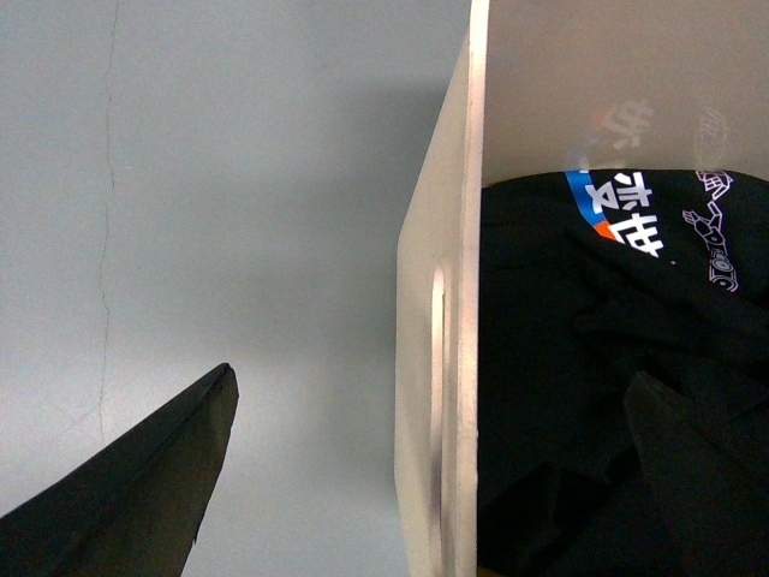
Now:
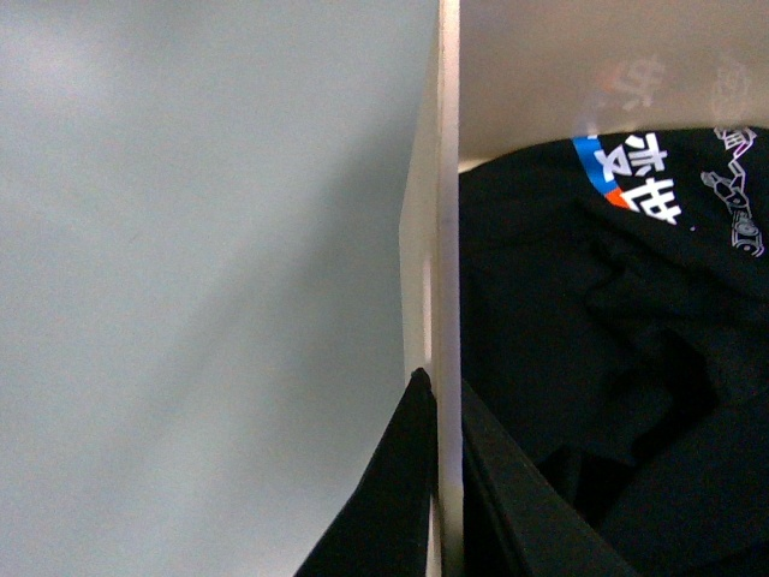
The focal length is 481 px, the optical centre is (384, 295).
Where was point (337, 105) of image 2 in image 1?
[325, 44]
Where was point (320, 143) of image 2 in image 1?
[304, 91]
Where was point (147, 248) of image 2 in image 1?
[88, 215]
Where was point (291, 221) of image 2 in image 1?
[268, 186]
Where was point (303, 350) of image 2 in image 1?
[282, 343]
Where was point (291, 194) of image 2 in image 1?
[268, 152]
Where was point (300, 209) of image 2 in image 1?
[280, 172]
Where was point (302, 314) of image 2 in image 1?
[280, 300]
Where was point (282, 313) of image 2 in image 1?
[257, 298]
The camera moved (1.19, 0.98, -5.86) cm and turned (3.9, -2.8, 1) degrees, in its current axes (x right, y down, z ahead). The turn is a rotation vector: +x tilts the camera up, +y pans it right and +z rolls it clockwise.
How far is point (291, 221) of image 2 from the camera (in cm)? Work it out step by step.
Same point in image 1: (268, 186)
Lens distortion: small
Corrected for the turn = (268, 186) rotated by (-3.9, 2.8, -1) degrees = (292, 223)
Disparity in y = 223 - 221 = 2 px, too small to triangulate
Estimated depth ≈ 36.7 cm
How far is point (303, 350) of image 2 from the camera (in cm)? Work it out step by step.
Same point in image 1: (282, 343)
Lens distortion: small
Corrected for the turn = (282, 343) rotated by (-3.9, 2.8, -1) degrees = (307, 377)
Disparity in y = 377 - 350 = 27 px
Pixels from centre = 377 - 295 = 82 px
Depth = (focal length × move down - pixels from centre × move ahead) / disparity = (481 × 0.98 - 82 × (-5.86)) / 27 = (471.38 - (-480.52)) / 27 = 951.9 / 27 = 35.3 cm
